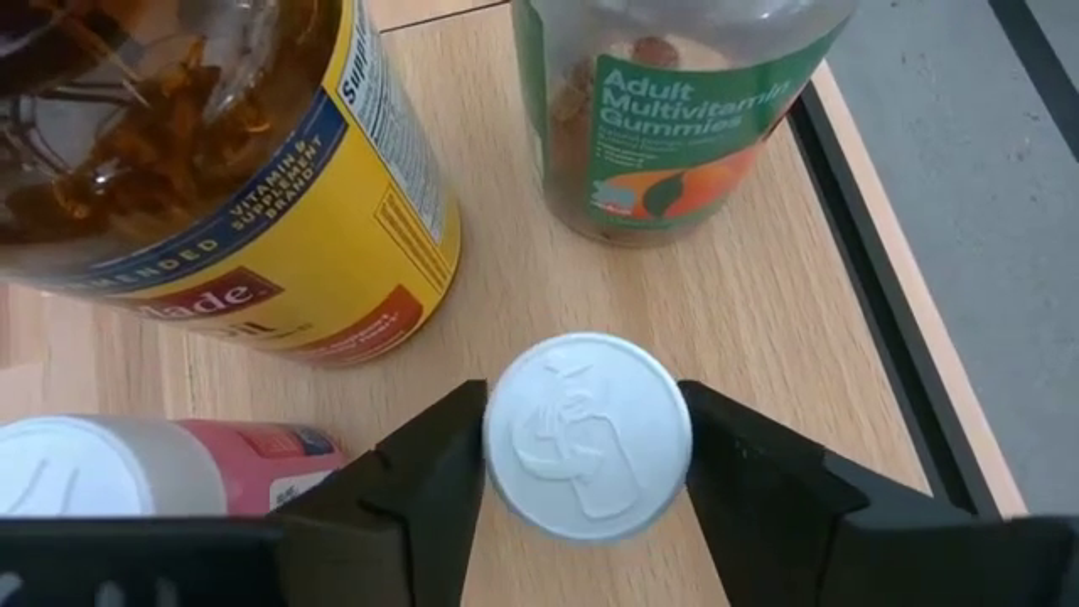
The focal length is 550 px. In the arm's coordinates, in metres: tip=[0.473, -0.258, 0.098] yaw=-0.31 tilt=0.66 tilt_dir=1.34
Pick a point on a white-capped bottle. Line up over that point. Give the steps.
White-capped bottle: pixel (587, 434)
Where the gripper would land: (589, 400)
Gap right in the picture ≈ -0.001 m
Gap up in the picture ≈ -0.009 m
Picture right, in the arm's axes = (cos(yaw), sin(yaw)) = (cos(-0.31), sin(-0.31)) = (0.952, -0.305)
Picture up, in the arm's axes = (-sin(yaw), cos(yaw)) = (0.305, 0.952)
Move = gap right · picture right + gap up · picture up = -0.001 · (0.952, -0.305) + (-0.009) · (0.305, 0.952) = (-0.004, -0.008) m
Goal = tip + move = (0.473, -0.258) + (-0.004, -0.008) = (0.469, -0.266) m
Distance to move = √((-0.004)² + (-0.008)²) = 0.009 m
Lined up to begin with (within 0.02 m)? 0.009 < 0.02, so yes
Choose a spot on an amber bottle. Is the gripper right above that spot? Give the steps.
Amber bottle: pixel (204, 169)
Where the gripper would land: (589, 400)
Gap right in the picture ≈ -0.049 m
Gap up in the picture ≈ 0.021 m
Picture right, in the arm's axes = (cos(yaw), sin(yaw)) = (cos(-0.31), sin(-0.31)) = (0.952, -0.305)
Picture up, in the arm's axes = (-sin(yaw), cos(yaw)) = (0.305, 0.952)
Move = gap right · picture right + gap up · picture up = -0.049 · (0.952, -0.305) + 0.021 · (0.305, 0.952) = (-0.040, 0.035) m
Goal = tip + move = (0.473, -0.258) + (-0.040, 0.035) = (0.433, -0.223) m
Distance to move = √((-0.040)² + 0.035²) = 0.053 m
Lined up (within 0.02 m)? 0.053 ≥ 0.02, so no
